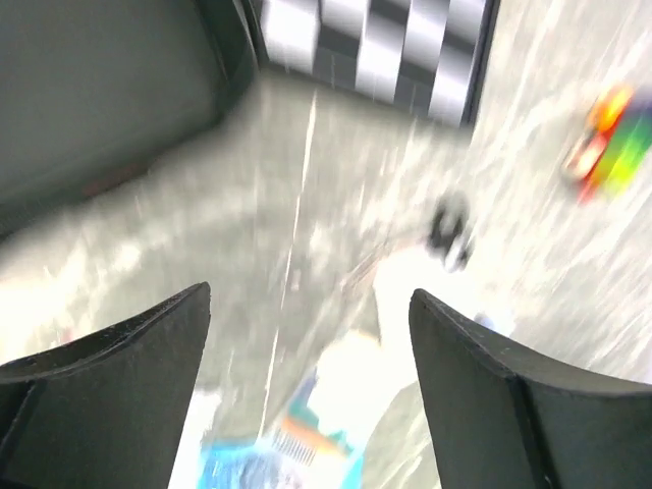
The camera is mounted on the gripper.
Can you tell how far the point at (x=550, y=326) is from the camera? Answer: approximately 473 millimetres
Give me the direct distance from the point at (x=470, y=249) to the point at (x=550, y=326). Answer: approximately 174 millimetres
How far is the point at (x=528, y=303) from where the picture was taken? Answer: approximately 448 millimetres
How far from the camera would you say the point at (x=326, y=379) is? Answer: approximately 339 millimetres
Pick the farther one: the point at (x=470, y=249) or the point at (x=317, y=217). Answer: the point at (x=470, y=249)
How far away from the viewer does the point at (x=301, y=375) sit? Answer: approximately 333 millimetres
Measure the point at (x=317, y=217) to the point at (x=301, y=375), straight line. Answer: approximately 132 millimetres
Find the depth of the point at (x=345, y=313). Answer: approximately 343 millimetres
